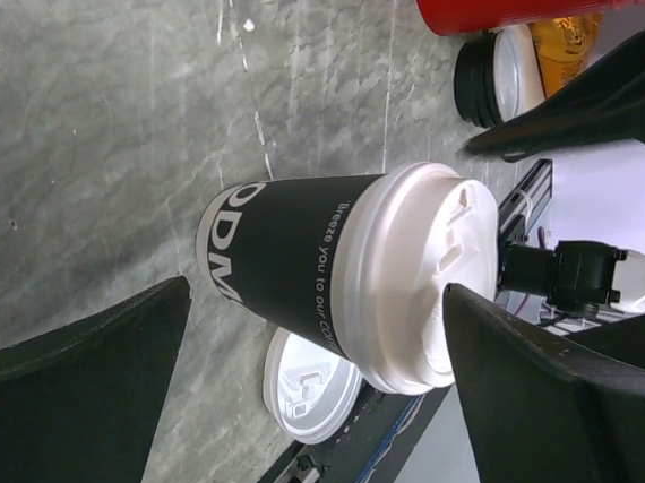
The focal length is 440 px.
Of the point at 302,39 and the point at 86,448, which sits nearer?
the point at 86,448

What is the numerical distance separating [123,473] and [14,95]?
0.129 meters

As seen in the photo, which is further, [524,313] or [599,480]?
[524,313]

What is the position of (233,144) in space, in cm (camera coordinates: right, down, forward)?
(-4.5, -5.0, 22.8)

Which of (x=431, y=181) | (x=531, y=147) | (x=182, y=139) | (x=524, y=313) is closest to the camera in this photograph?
(x=531, y=147)

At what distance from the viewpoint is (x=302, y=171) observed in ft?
0.891

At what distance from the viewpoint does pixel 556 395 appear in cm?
7.4

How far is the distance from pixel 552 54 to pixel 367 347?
1.684 ft

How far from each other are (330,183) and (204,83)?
8.3 cm

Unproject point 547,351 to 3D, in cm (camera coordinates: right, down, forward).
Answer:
(4.5, 2.2, 8.7)

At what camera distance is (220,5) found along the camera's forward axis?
0.209 meters

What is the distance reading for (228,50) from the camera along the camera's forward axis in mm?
217

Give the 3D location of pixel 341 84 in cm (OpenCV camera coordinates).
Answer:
(1.2, -10.3, 28.8)

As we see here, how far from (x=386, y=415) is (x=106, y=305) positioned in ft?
0.956

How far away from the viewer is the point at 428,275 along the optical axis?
0.144 meters

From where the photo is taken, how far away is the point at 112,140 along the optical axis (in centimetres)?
18.0

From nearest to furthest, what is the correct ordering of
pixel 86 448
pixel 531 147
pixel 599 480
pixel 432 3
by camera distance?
pixel 599 480 → pixel 86 448 → pixel 531 147 → pixel 432 3

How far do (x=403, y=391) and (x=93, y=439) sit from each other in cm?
10.0

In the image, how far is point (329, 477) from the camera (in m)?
0.341

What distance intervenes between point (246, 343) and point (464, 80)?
316mm

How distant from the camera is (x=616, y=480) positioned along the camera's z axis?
6.2cm

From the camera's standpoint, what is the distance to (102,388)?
0.096 m

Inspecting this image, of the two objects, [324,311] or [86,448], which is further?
[324,311]
